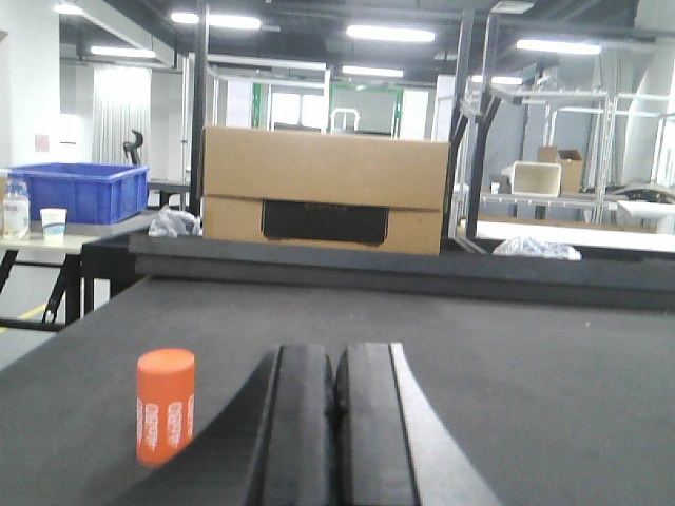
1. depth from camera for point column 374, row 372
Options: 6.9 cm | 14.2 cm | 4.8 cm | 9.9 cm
9.9 cm
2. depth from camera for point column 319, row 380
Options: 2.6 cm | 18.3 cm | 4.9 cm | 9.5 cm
9.5 cm
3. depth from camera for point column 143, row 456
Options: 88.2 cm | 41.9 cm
41.9 cm
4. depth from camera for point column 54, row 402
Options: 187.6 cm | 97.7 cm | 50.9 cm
50.9 cm
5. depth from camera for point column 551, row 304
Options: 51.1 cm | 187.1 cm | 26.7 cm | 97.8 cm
97.8 cm
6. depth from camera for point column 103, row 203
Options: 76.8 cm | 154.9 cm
154.9 cm
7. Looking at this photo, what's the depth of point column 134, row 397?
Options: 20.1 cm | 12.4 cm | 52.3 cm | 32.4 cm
52.3 cm
